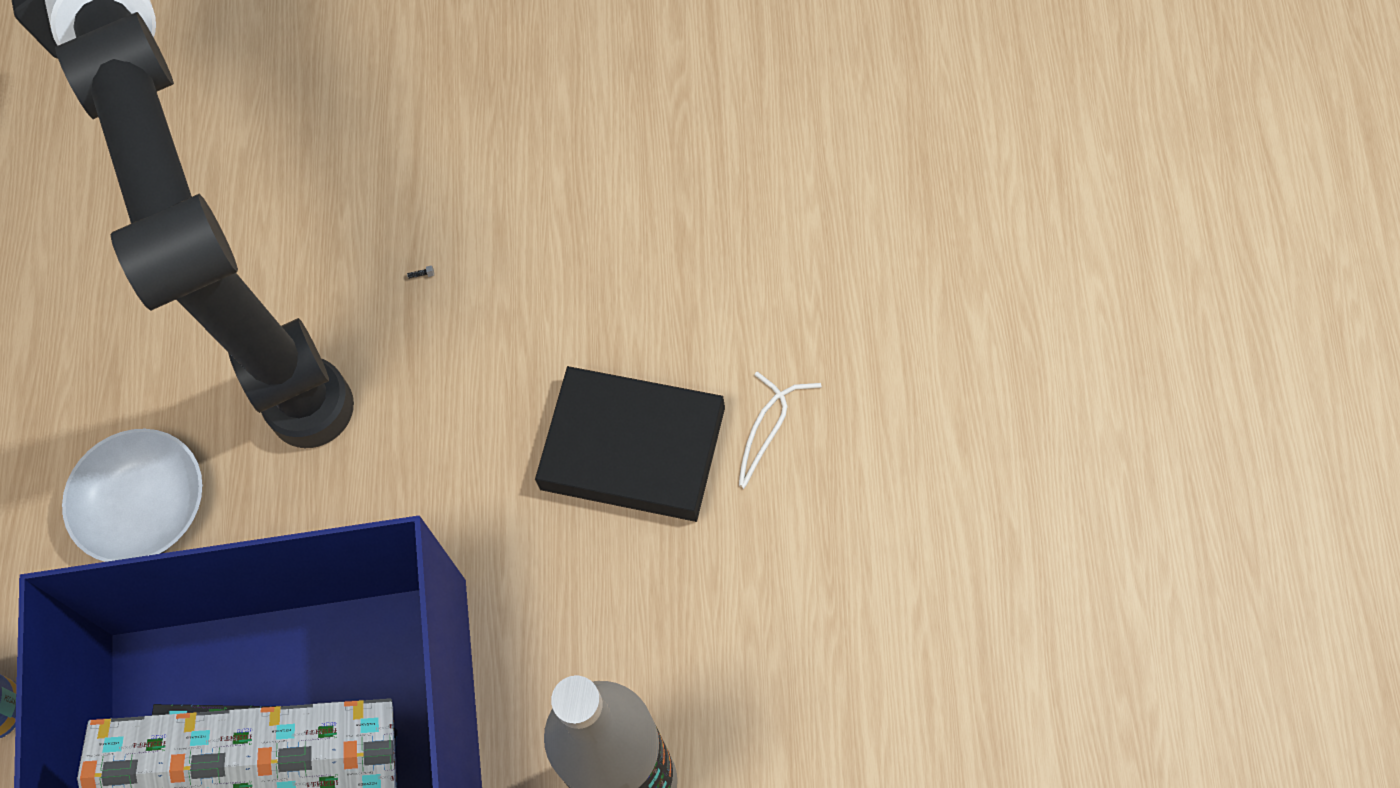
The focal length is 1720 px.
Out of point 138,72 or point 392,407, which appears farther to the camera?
point 392,407

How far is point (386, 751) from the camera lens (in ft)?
3.918

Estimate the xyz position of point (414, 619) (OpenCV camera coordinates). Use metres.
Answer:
(-0.234, 0.185, 1.409)

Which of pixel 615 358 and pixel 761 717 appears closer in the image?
pixel 761 717

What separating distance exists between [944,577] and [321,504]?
52.5cm

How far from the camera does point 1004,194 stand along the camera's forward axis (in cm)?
152.0

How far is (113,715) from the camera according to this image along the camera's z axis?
139.7 centimetres

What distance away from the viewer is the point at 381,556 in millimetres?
1327

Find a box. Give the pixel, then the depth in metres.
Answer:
[631,443], 1.425 metres

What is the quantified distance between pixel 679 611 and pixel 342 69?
0.622 m

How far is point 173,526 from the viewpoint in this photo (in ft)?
4.763

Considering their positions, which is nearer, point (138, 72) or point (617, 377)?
point (138, 72)

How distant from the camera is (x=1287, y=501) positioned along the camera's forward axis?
139.5 cm

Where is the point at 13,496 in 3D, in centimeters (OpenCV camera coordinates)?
(-59.1, 8.8, 148.0)

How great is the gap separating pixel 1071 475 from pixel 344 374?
2.060ft

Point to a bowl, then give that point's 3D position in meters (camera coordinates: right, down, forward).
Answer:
(132, 495), at (-0.485, 0.087, 1.468)

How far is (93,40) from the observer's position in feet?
3.960

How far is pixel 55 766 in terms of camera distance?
127.4cm

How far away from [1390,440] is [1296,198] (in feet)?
0.759
